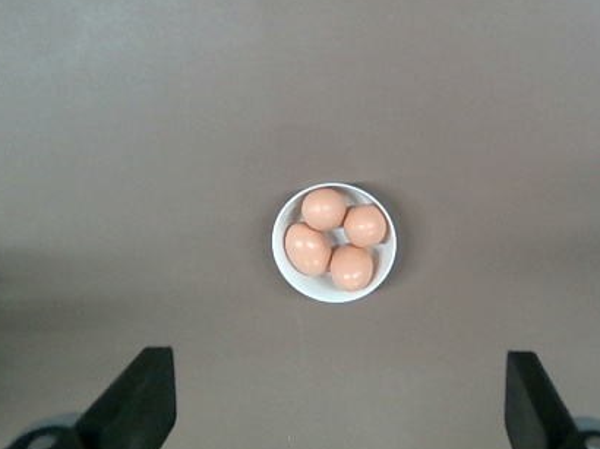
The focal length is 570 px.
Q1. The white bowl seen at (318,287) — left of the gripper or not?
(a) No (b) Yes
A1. b

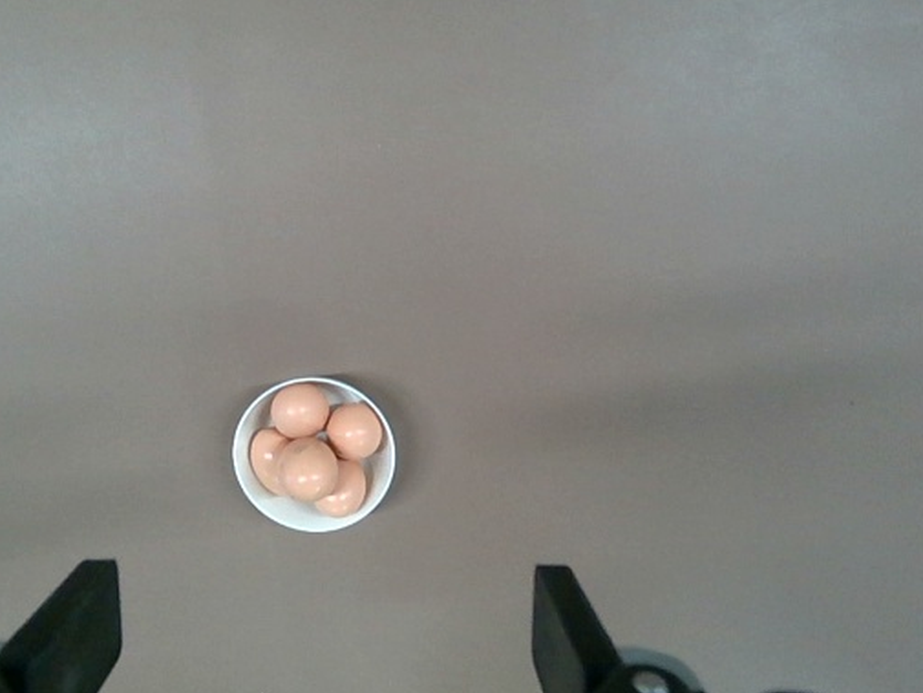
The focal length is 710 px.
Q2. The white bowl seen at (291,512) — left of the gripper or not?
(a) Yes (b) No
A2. a

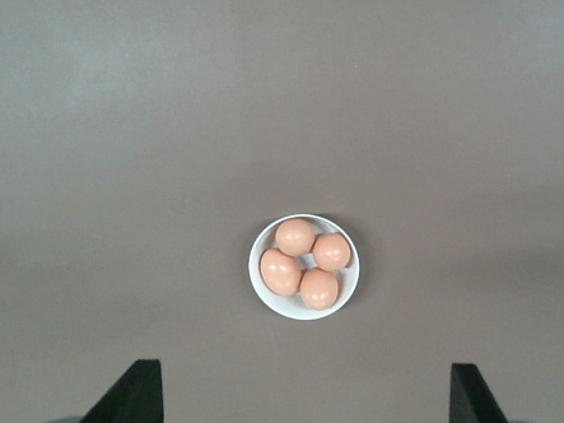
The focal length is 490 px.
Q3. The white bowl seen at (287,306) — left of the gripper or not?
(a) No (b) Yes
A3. b

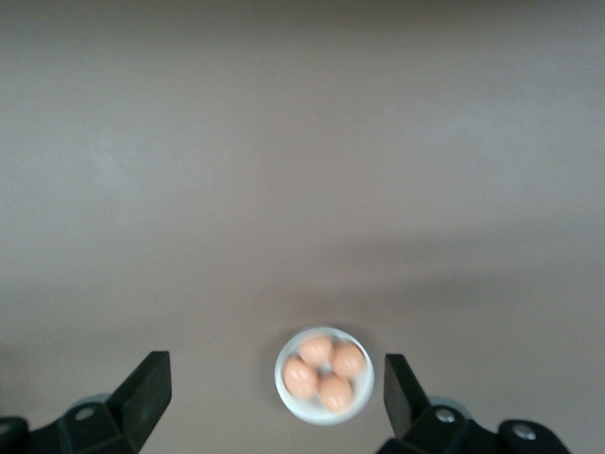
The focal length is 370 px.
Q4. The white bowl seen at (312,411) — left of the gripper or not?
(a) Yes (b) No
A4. b

